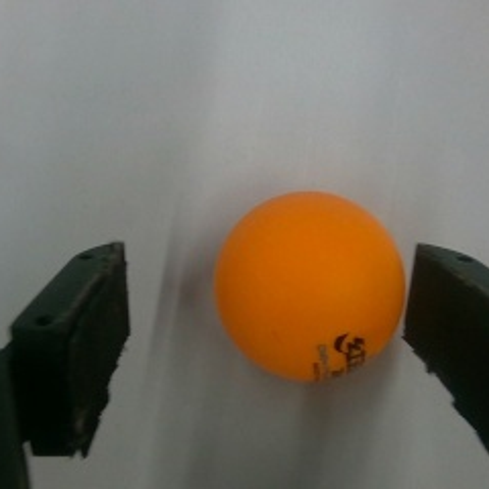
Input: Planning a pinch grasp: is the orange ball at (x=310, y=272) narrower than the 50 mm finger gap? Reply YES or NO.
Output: YES.
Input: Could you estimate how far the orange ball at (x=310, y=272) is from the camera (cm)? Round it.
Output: Estimated at 8 cm.
